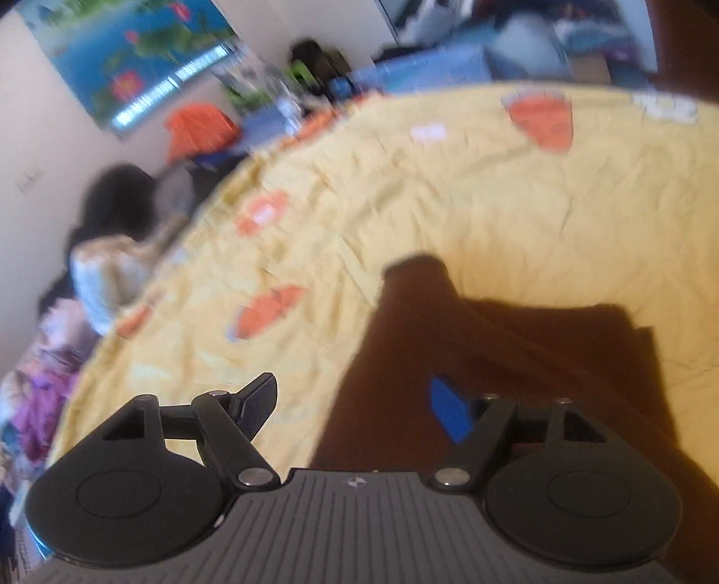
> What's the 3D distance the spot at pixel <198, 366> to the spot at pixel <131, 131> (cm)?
201.3 cm
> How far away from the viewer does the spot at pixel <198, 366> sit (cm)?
34.3 cm
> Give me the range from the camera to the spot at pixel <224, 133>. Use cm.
116.3 cm
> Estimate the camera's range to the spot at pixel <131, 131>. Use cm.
151.4 cm
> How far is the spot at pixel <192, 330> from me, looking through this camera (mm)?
392 mm
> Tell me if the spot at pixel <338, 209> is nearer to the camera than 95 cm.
yes
